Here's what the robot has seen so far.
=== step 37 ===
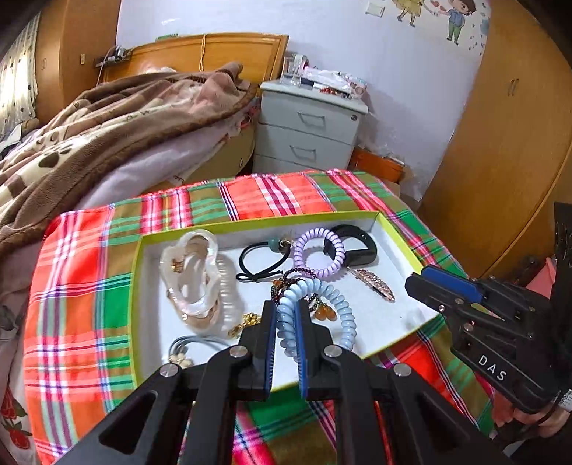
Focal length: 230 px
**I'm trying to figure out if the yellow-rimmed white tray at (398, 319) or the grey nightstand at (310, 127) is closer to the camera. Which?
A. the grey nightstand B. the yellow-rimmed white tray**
B. the yellow-rimmed white tray

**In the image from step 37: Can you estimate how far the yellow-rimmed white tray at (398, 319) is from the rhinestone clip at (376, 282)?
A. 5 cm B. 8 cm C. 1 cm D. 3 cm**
A. 5 cm

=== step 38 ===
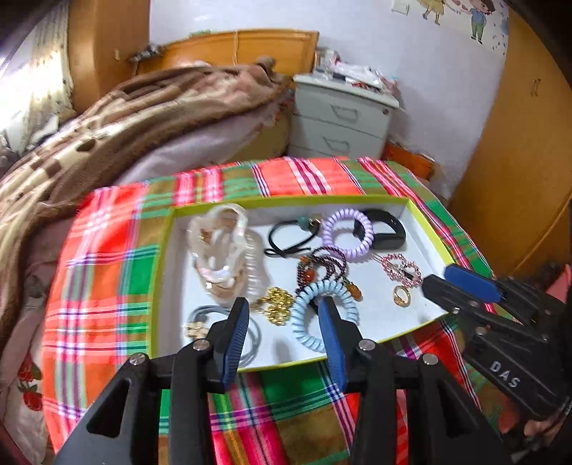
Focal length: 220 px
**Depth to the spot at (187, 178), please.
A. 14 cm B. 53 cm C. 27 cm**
C. 27 cm

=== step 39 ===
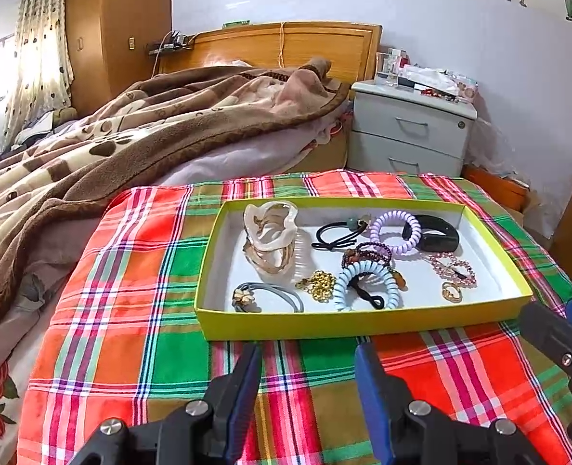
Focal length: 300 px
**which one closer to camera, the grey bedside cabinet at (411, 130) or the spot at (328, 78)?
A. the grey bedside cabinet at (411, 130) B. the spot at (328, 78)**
A. the grey bedside cabinet at (411, 130)

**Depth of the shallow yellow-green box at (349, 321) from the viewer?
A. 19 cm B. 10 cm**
A. 19 cm

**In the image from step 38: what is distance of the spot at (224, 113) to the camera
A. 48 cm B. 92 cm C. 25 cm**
A. 48 cm

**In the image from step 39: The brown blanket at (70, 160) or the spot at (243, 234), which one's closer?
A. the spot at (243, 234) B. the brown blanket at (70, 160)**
A. the spot at (243, 234)

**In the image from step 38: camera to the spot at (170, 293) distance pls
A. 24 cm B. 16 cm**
B. 16 cm

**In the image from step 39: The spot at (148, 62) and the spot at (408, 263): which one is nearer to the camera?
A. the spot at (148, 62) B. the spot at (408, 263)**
B. the spot at (408, 263)

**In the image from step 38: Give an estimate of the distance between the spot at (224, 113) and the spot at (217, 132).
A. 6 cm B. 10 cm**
A. 6 cm

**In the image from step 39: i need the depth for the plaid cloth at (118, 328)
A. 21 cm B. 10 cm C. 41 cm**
A. 21 cm

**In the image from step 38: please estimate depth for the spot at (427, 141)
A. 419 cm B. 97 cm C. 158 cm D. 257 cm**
B. 97 cm

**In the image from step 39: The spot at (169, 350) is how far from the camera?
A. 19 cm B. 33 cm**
A. 19 cm

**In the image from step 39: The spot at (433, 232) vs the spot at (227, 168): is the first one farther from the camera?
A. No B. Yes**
A. No

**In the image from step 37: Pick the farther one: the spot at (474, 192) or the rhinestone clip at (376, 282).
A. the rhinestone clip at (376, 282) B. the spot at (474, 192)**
B. the spot at (474, 192)

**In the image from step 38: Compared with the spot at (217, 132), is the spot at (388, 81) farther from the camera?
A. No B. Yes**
B. Yes

